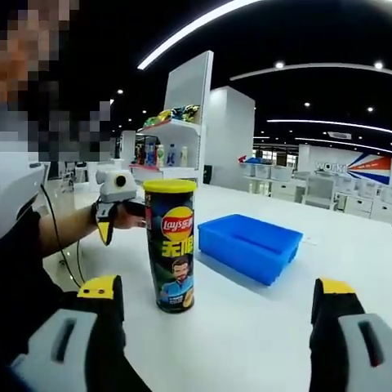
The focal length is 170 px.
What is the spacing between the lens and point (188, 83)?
1458 mm

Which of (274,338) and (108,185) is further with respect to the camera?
(108,185)

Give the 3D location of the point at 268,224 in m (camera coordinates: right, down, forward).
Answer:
(0.203, 0.080, 0.452)

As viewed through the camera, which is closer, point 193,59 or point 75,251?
point 75,251

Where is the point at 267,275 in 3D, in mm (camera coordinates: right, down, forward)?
(139, 160, 296)

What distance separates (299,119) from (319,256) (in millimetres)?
5379

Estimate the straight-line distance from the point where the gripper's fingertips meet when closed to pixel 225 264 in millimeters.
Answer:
282

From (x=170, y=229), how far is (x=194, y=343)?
0.173m

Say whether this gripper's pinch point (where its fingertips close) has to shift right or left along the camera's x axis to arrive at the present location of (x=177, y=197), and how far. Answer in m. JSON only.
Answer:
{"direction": "left", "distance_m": 0.047}

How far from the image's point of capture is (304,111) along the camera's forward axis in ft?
12.675

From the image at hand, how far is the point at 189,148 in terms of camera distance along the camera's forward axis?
4.839 feet

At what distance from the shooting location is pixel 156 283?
0.737 ft

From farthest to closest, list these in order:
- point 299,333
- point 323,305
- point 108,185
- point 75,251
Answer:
point 75,251 > point 108,185 > point 299,333 > point 323,305

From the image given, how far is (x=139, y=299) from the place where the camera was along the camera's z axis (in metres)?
0.263

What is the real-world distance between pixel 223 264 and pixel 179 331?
0.699 ft

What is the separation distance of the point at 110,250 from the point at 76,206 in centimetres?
55.2

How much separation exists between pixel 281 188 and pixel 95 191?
7.892ft

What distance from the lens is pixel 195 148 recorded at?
1.437m

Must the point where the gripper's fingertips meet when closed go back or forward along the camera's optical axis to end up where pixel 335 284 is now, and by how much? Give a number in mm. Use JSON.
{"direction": "back", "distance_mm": 61}

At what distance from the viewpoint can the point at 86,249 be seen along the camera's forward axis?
0.405 meters

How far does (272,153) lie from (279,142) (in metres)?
0.479

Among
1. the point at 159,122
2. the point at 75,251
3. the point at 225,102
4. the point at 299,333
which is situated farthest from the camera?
the point at 225,102

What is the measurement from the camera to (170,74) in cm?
171.6

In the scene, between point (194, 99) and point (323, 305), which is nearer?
point (323, 305)

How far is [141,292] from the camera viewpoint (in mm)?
282

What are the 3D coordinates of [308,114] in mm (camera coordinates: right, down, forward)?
(3326, -2494, 3944)

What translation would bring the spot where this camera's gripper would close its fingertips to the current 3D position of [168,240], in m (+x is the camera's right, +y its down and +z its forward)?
(-0.059, -0.003, 0.076)
